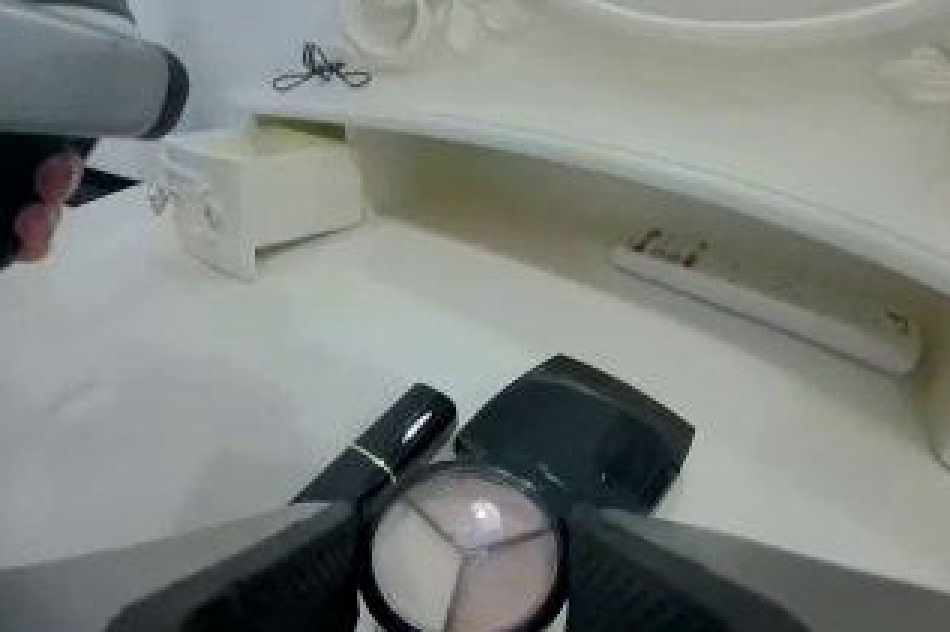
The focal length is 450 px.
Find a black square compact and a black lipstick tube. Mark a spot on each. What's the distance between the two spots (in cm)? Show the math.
Black square compact: pixel (576, 429), depth ≈ 15.1 cm
Black lipstick tube: pixel (379, 441), depth ≈ 14.5 cm
Offset across the image ≈ 6.8 cm
Depth offset = 15.1 - 14.5 = 0.6 cm
Straight-line distance = √(offset across the image² + depth offset²) = √(6.8² + 0.6²) = 6.8 cm
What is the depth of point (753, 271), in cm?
24.3
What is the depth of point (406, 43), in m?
0.373
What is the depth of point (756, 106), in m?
0.233
